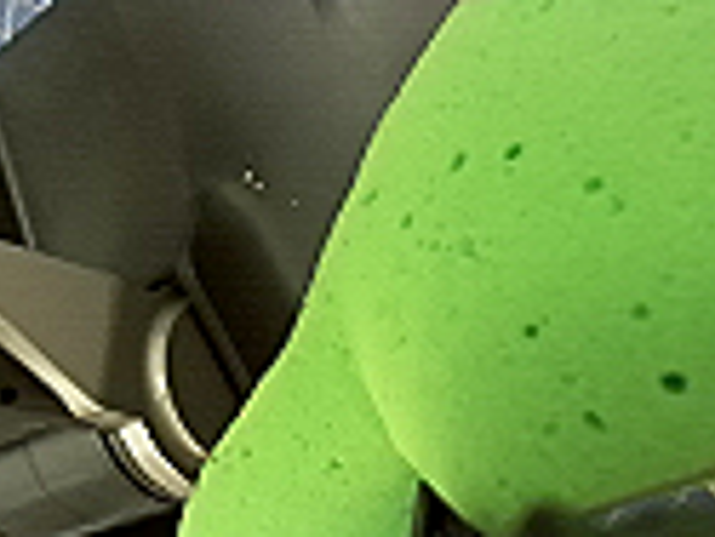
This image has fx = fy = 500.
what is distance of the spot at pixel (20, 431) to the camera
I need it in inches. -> About 9.4 inches from the camera.
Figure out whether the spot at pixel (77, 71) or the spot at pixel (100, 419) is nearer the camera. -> That's the spot at pixel (100, 419).
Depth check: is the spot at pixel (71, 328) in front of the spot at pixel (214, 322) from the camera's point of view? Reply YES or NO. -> YES.
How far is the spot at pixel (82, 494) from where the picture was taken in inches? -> Roughly 10.6 inches from the viewpoint.
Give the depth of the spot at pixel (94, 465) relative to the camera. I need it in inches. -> It's 10.2 inches away.
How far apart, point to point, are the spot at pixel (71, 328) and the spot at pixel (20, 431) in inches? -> Approximately 2.1 inches.
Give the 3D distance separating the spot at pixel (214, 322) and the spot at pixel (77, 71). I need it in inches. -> My estimate is 9.8 inches.
